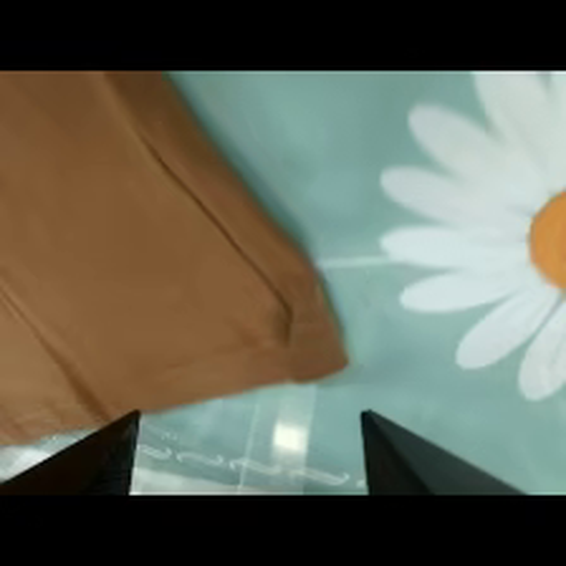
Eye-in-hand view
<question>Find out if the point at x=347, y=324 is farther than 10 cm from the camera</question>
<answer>yes</answer>
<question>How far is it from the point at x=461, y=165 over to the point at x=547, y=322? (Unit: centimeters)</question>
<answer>Around 6.2 cm.</answer>
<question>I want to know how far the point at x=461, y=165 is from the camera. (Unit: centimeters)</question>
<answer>Depth: 17.0 cm.</answer>
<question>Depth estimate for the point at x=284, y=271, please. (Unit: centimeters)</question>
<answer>Estimated at 22.1 cm.</answer>
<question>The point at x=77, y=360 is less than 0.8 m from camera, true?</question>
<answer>yes</answer>
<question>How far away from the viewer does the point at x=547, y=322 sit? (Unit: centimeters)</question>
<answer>It's roughly 19.1 cm from the lens.</answer>
